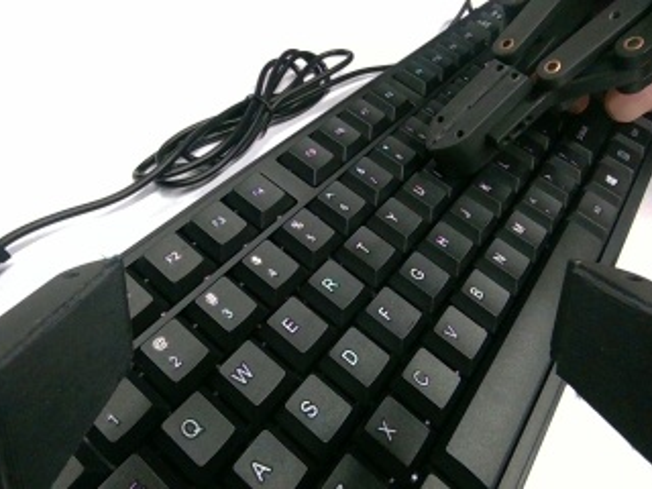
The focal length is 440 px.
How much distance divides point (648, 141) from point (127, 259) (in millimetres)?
250

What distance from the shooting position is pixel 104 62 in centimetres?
21.2

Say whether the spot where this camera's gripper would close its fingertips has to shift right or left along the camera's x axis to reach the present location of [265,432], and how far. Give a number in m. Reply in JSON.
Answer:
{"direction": "left", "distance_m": 0.018}

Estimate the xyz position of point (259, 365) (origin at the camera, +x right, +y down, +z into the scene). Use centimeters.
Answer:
(-1.8, 3.3, 11.8)

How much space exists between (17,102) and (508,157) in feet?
0.704

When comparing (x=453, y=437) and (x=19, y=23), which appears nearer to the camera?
(x=453, y=437)

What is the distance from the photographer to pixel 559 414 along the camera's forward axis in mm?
149

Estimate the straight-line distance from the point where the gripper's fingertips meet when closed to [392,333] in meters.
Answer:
0.031

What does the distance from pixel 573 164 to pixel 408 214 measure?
0.094 meters

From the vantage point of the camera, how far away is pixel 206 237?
138mm

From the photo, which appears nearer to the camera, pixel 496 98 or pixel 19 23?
pixel 496 98

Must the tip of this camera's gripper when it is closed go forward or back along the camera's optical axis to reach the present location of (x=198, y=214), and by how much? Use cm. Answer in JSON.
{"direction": "forward", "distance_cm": 2.8}

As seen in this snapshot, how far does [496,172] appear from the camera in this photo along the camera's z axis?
18.6 centimetres

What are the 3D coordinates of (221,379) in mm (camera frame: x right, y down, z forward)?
(-28, 36, 115)

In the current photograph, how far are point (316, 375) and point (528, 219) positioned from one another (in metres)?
0.107

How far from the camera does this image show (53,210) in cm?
15.7

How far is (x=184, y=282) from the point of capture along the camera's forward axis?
12.8 centimetres

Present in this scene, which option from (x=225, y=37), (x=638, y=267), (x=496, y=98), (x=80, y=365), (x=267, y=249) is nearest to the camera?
(x=80, y=365)

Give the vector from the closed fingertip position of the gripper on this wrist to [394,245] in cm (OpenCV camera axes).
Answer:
(2.0, -0.7, 4.3)

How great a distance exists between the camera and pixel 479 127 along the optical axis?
0.537 ft

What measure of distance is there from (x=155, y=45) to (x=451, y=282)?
0.631ft

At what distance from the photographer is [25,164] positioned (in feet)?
0.548

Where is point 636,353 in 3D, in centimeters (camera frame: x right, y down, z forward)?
(4.8, 1.7, 7.1)

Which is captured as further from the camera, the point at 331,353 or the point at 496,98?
the point at 496,98

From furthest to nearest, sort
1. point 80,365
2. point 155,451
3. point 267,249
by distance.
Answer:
point 267,249, point 155,451, point 80,365

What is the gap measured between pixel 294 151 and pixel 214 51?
107 millimetres

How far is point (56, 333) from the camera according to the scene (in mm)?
62
